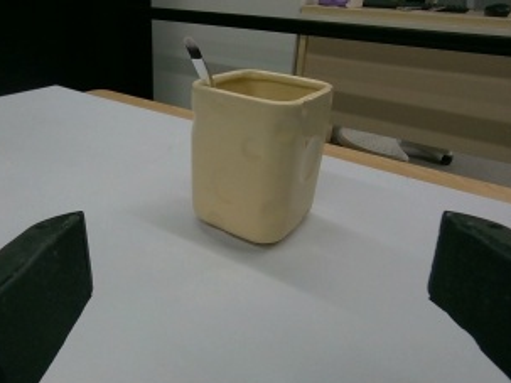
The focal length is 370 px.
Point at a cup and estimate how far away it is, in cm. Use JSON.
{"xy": [258, 152], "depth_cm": 23.0}
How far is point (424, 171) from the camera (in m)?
0.45
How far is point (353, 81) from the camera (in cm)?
139.7
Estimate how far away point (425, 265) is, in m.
0.26
